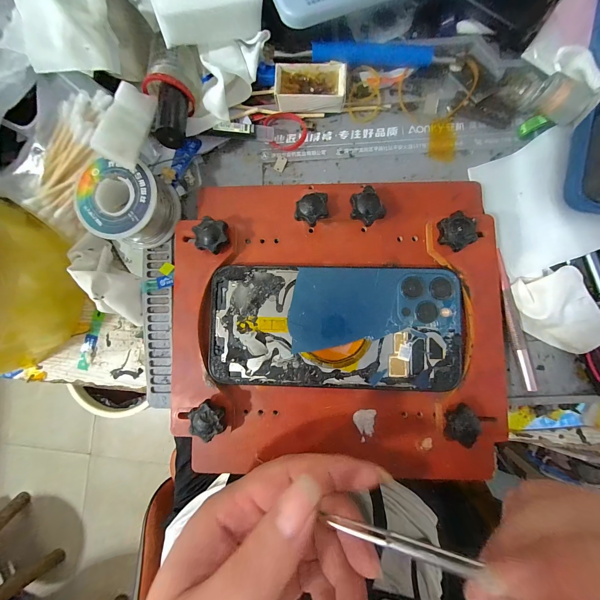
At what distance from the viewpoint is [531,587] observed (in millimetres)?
87

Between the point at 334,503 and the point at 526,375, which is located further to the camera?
the point at 526,375

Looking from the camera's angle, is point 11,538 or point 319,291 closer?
point 319,291

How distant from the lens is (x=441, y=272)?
6.61 inches

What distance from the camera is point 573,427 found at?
0.183 metres

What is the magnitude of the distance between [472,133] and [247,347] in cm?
22.1

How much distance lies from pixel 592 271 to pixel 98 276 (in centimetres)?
33.0

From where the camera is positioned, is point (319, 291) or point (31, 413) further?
point (31, 413)

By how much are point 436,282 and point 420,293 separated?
0.041 ft

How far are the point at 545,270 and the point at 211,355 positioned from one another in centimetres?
23.5

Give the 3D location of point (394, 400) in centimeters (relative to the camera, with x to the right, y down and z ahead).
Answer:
(6.3, 6.7, 17.4)

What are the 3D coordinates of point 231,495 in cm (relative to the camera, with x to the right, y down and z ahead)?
(-3.5, 9.9, 13.3)

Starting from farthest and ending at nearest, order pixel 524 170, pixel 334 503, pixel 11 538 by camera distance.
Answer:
pixel 11 538 → pixel 524 170 → pixel 334 503

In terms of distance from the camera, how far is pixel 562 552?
89mm

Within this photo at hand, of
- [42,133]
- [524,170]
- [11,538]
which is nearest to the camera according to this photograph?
[42,133]

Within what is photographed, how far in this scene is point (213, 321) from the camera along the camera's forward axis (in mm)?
175

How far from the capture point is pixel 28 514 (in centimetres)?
91.1

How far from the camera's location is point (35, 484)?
0.946 m

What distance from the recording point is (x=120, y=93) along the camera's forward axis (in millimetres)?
158

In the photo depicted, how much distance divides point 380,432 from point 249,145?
0.222 m

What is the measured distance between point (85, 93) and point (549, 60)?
11.51 inches

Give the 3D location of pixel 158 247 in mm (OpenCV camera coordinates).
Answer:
(-107, -39, 198)

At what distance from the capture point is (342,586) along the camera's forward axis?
0.400ft
